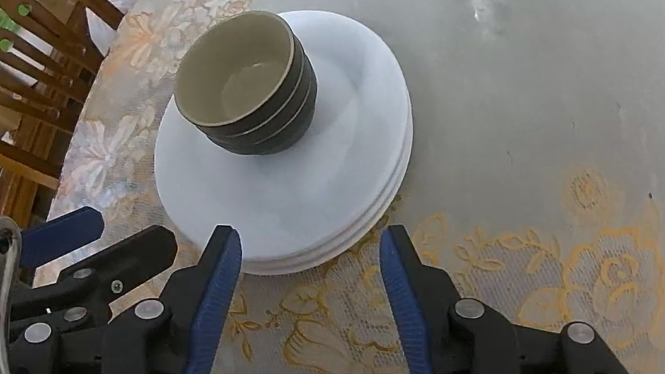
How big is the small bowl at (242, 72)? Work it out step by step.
Actual size: about 5.8 cm
Edge pixels: (203, 132), (290, 28)
Size in the image = sqrt((290 - 203)^2 + (132 - 28)^2) = 136 px
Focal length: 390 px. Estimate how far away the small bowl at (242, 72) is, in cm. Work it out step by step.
Depth = focal length * actual size / size in the image = 390 * 5.8 / 136 = 16.6 cm
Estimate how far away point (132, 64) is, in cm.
32.5
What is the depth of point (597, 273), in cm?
13.6
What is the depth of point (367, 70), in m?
0.199
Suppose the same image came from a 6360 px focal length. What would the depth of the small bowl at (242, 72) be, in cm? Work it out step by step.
Depth = focal length * actual size / size in the image = 6360 * 5.8 / 136 = 271.2 cm
